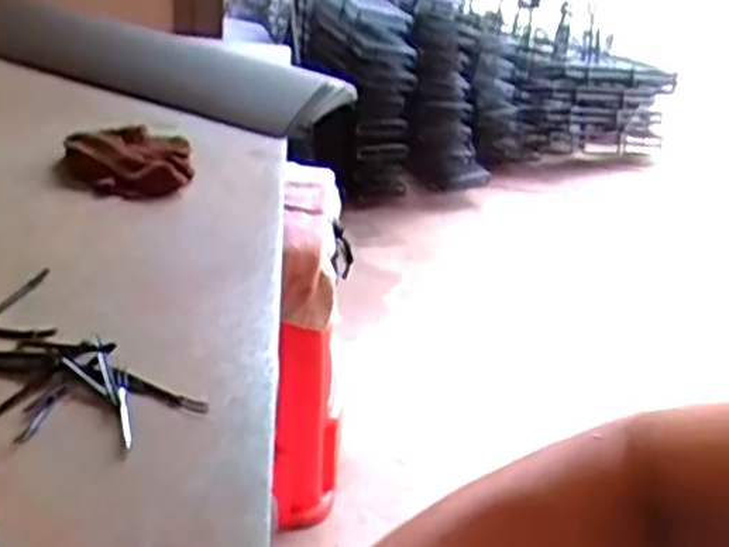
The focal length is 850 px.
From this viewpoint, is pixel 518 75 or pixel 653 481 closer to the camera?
pixel 653 481

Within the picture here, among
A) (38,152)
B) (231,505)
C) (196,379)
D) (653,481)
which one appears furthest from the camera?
(38,152)

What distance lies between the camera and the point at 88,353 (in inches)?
27.49

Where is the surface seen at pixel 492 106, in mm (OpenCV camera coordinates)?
(292, -381, 1936)

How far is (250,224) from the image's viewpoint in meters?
0.89

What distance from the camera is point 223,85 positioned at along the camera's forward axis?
1.16 meters

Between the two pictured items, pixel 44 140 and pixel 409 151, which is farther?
pixel 409 151

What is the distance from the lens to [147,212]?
3.001ft

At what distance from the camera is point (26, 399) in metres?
0.66

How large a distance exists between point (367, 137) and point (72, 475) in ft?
4.28

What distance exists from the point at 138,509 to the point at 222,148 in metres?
0.55

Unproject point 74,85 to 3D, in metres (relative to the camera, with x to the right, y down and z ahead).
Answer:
(-0.383, -0.249, 1.149)

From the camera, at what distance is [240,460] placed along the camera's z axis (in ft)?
2.02

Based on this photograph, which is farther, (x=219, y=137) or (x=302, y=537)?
(x=302, y=537)

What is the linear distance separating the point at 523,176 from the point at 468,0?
17.52 inches

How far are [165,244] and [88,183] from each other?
13.6 centimetres

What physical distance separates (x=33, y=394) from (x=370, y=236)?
1.28m

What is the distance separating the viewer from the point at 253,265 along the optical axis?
82.9 cm

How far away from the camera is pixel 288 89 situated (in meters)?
1.14

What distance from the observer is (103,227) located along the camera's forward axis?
34.63 inches

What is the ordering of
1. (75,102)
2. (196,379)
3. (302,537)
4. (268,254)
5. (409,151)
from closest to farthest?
1. (196,379)
2. (268,254)
3. (75,102)
4. (302,537)
5. (409,151)

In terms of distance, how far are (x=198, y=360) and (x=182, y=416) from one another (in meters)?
0.06

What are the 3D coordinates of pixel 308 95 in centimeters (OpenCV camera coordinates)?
(-7.5, -23.8, 114.3)
